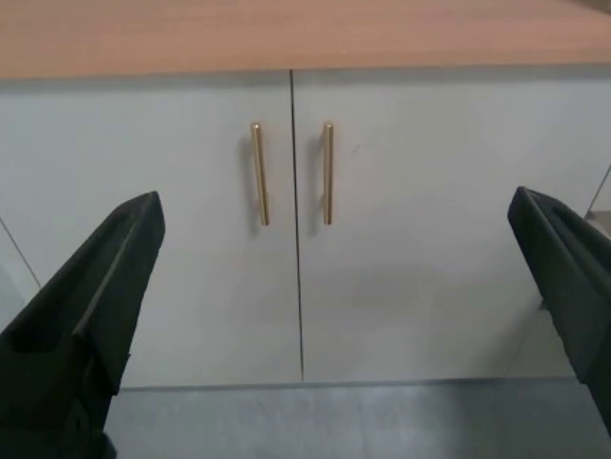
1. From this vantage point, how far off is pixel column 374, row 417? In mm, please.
1008 millimeters.
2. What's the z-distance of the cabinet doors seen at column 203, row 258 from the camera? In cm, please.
69.6 centimeters.
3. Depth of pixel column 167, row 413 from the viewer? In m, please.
1.021 meters.
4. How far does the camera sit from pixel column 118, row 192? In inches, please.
23.9 inches.
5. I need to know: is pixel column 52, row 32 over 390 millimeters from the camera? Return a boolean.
True
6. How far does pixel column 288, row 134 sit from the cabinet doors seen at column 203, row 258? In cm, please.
25.0 centimeters.
